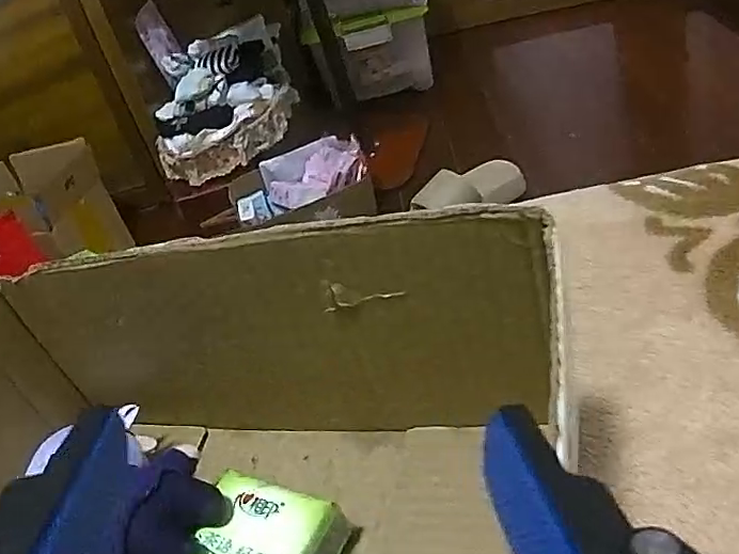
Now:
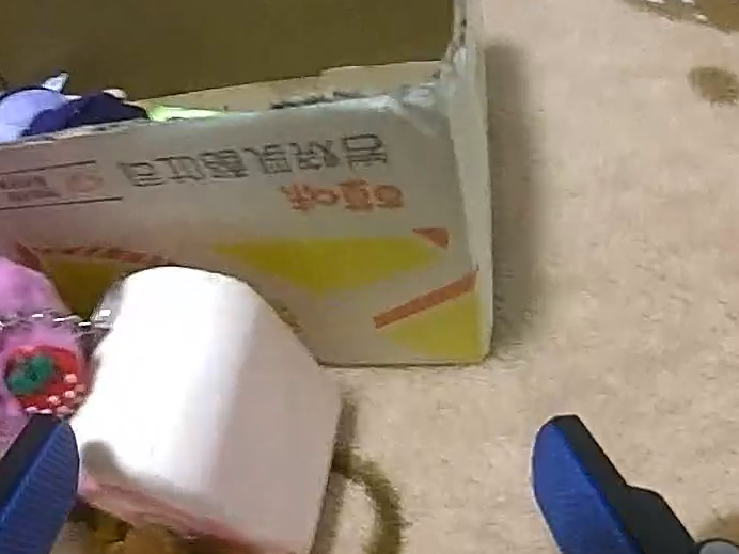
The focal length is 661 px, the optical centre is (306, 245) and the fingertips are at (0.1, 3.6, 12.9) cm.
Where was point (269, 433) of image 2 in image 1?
out of view
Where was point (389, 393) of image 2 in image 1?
out of view
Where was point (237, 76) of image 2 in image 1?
[319, 422]
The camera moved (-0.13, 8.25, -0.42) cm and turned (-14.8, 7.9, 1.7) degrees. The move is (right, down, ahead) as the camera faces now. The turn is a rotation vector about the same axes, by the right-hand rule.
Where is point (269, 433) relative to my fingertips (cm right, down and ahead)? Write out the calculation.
Match in image 1: out of view, so can't triangulate
Depth by eye ≈ 15.1 cm
Right of the camera = (x − centre x) × depth ÷ focal length = (269 − 306) × 15.1 ÷ 661 = -0.8 cm
Down from the camera = (y − centre y) × depth ÷ focal length = (433 − 245) × 15.1 ÷ 661 = 4.3 cm
Offset = (right, down, depth) − fingertips = (-0.8, 4.3, 15.1) − (0.1, 3.6, 12.9) = (-0.9, 0.7, 2.2) cm
Between the fingers? no
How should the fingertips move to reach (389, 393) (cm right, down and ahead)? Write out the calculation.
Match in image 1: out of view, so can't triangulate
Depth by eye ≈ 19.6 cm
Right of the camera = (x − centre x) × depth ÷ focal length = (389 − 306) × 19.6 ÷ 661 = 2.5 cm
Down from the camera = (y − centre y) × depth ÷ focal length = (393 − 245) × 19.6 ÷ 661 = 4.4 cm
Offset = (right, down, depth) − fingertips = (2.5, 4.4, 19.6) − (0.1, 3.6, 12.9) = (2.4, 0.8, 6.7) cm
Between the fingers? no
